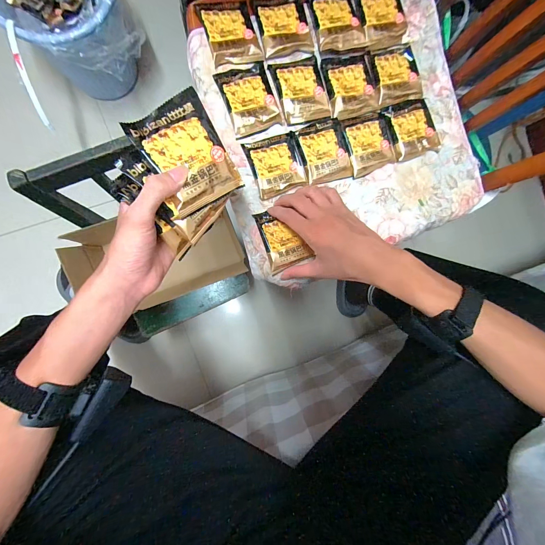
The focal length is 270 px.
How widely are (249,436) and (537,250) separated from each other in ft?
4.289

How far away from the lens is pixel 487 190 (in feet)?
1.526

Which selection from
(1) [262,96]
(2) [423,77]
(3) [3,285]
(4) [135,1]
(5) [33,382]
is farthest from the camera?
(3) [3,285]

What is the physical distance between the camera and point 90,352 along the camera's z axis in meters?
0.255

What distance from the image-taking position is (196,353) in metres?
0.843

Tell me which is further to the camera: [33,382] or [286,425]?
[286,425]

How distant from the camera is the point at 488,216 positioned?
3.913 ft

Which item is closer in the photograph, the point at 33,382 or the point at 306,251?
the point at 33,382

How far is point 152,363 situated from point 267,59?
80.2 cm

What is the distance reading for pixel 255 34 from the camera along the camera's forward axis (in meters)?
0.393

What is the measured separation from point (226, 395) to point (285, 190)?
0.591 metres

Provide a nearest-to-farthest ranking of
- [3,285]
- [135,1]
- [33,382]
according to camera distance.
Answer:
[33,382], [135,1], [3,285]

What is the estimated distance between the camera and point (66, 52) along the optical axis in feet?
1.822

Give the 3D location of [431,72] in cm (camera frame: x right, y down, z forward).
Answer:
(26.6, -33.5, 45.2)

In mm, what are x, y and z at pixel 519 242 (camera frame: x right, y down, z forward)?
(1034, -126, 1128)

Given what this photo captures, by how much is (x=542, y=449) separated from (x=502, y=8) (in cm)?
55.8

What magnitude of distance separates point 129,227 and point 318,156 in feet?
0.945

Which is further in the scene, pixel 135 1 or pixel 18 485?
pixel 135 1

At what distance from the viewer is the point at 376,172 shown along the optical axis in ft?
1.427

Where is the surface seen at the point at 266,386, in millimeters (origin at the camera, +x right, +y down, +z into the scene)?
(-15, 301, 709)

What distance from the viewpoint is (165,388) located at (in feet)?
2.651

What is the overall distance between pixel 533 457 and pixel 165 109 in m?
0.488

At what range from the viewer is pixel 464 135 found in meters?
0.458
